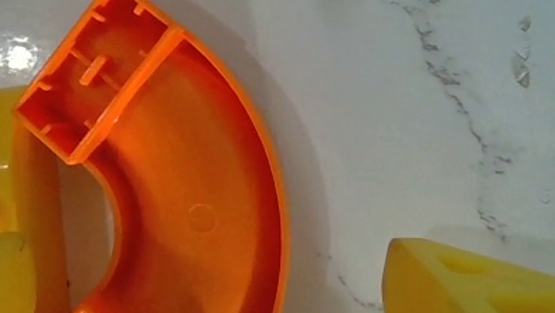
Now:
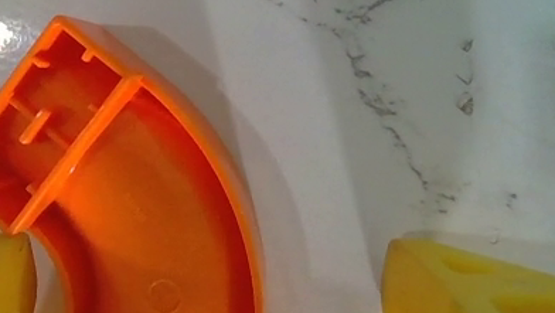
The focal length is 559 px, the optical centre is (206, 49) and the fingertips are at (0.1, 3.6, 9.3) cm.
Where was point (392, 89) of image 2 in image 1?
[457, 62]
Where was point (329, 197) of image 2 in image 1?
[396, 155]
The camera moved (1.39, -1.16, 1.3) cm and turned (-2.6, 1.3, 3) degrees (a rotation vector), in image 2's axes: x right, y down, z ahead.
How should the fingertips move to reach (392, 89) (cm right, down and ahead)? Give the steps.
Match in image 1: (457, 62)
Lens distortion: small
Corrected for the turn = (457, 62) rotated by (2.6, -1.3, -3) degrees = (442, 24)
Disparity in y = 24 − 89 = -65 px
Pixels from centre = 24 − 49 = -25 px
Depth = (focal length × move down − pixels from centre × move ahead) / disparity = (559 × (-1.16) − (-25) × 1.3) / (-65) = (-648.44 − (-32.5)) / (-65) = -615.94 / (-65) = 9.5 cm
Right of the camera = (x − centre x) × depth / focal length = (392 − 206) × 9.5 / 559 = 3.2 cm
Down from the camera = (y − centre y) × depth / focal length = (89 − 49) × 9.5 / 559 = 0.7 cm
Offset = (right, down, depth) − fingertips = (3.2, 0.7, 9.5) − (0.1, 3.6, 9.3) = (3.1, -2.9, 0.2) cm
Is that point where the fingertips would close? no
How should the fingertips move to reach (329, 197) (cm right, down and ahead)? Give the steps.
Match in image 1: (396, 155)
Lens distortion: small
Corrected for the turn = (396, 155) rotated by (2.6, -1.3, -3) degrees = (385, 119)
Disparity in y = 119 − 197 = -78 px
Pixels from centre = 119 − 49 = 70 px
Depth = (focal length × move down − pixels from centre × move ahead) / disparity = (559 × (-1.16) − 70 × 1.3) / (-78) = (-648.44 − 91) / (-78) = -739.44 / (-78) = 9.5 cm
Right of the camera = (x − centre x) × depth / focal length = (329 − 206) × 9.5 / 559 = 2.1 cm
Down from the camera = (y − centre y) × depth / focal length = (197 − 49) × 9.5 / 559 = 2.5 cm
Offset = (right, down, depth) − fingertips = (2.1, 2.5, 9.5) − (0.1, 3.6, 9.3) = (2.0, -1.1, 0.2) cm
Is that point where the fingertips would close? maybe
